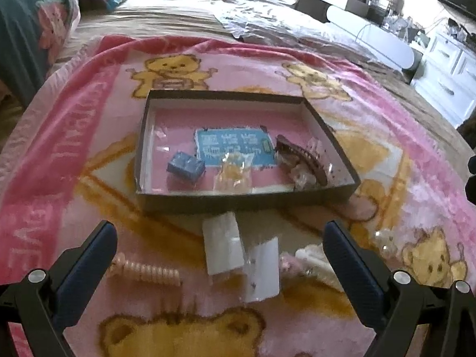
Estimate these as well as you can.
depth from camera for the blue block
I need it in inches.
The camera is 12.4 inches from the blue block.

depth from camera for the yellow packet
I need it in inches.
The camera is 12.8 inches from the yellow packet.

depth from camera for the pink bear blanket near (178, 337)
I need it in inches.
The camera is 7.2 inches from the pink bear blanket.

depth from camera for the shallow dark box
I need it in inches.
The camera is 11.4 inches from the shallow dark box.

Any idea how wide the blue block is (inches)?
Best guess: 1.8 inches.

